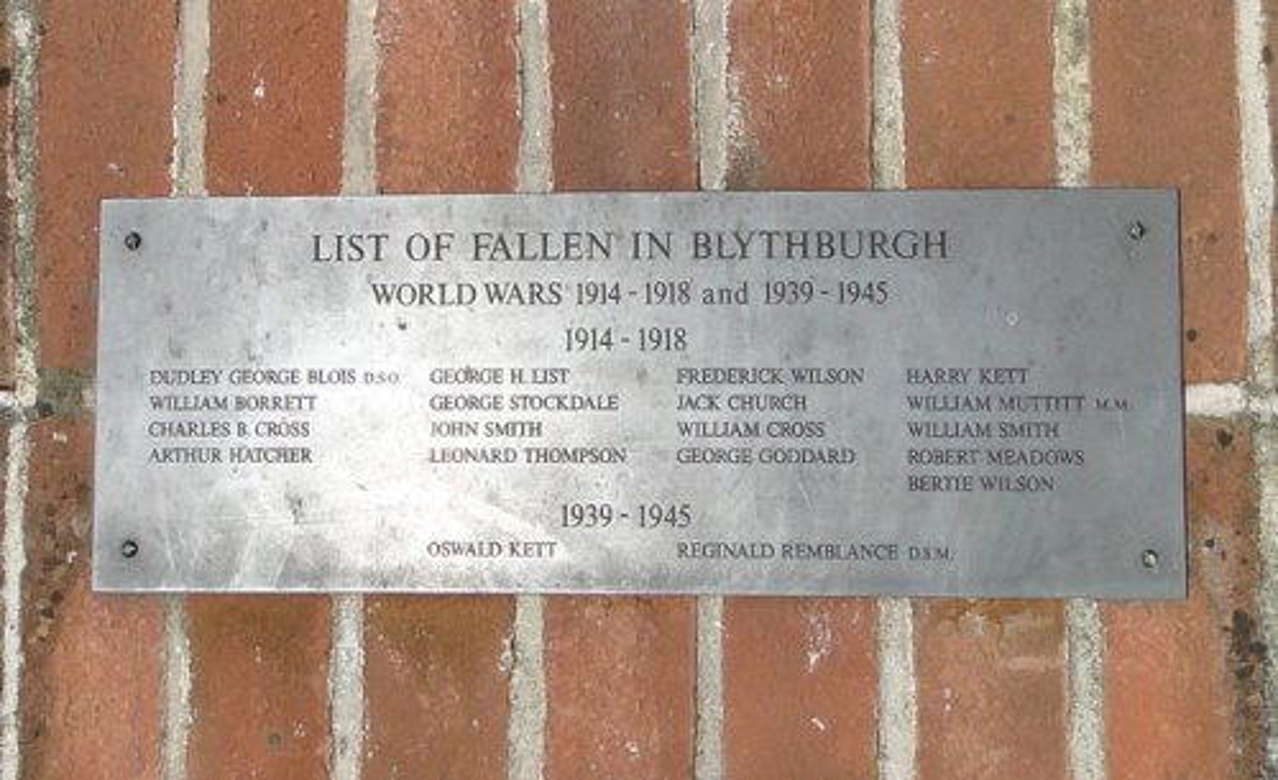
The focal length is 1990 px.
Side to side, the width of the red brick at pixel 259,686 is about 2in.
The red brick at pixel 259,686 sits 33in from the camera.
